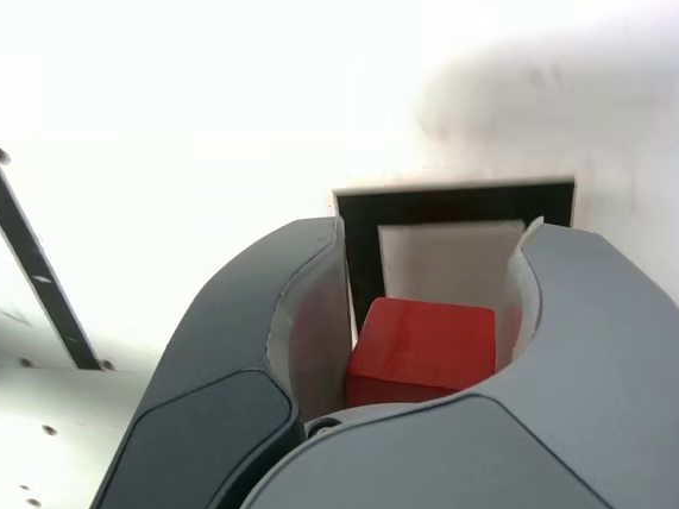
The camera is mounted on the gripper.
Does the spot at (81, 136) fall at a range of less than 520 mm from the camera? Yep.
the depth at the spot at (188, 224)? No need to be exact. 227 mm.
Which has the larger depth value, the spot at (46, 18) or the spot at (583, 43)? The spot at (46, 18).
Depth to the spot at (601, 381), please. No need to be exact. 62 mm.
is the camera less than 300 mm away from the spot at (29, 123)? Yep.
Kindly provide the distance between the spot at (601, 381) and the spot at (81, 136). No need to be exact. 230 mm.
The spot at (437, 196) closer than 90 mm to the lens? Nope.
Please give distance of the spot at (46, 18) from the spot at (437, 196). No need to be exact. 178 mm.
